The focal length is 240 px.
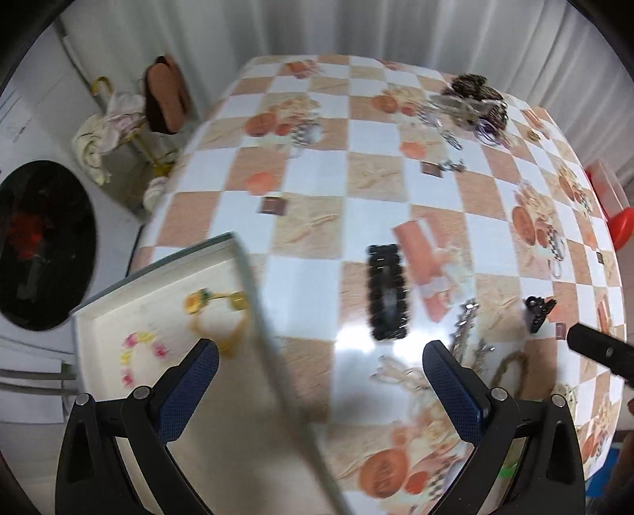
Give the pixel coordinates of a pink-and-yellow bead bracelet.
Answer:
(141,355)

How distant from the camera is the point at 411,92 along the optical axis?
0.970ft

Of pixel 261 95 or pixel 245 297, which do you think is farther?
pixel 261 95

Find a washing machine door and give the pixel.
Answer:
(44,242)

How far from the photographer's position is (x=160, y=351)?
0.170m

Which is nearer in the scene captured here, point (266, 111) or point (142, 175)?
point (266, 111)

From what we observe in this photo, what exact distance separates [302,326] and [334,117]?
25.3 centimetres

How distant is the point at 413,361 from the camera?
174 millimetres

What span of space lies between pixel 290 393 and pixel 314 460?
0.202 feet

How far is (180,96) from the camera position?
1.619 ft

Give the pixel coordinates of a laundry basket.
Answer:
(115, 131)

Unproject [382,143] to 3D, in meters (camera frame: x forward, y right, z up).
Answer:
(0.249, 0.073, 0.147)

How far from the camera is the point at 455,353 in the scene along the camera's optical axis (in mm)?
173

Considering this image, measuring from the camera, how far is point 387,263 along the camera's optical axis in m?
0.200

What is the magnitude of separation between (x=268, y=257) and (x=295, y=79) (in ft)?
1.047

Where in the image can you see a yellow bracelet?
[216,317]

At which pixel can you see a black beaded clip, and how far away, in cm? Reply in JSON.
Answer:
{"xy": [386, 291], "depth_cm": 19.2}

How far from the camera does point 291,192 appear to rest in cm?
22.6

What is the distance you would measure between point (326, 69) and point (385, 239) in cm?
35.0

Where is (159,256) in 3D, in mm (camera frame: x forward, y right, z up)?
(205, -160, 14)

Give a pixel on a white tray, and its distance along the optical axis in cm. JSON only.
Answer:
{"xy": [222, 254], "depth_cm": 18.1}

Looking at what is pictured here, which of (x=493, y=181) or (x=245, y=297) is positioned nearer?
(x=245, y=297)

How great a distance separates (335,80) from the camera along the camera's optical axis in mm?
306
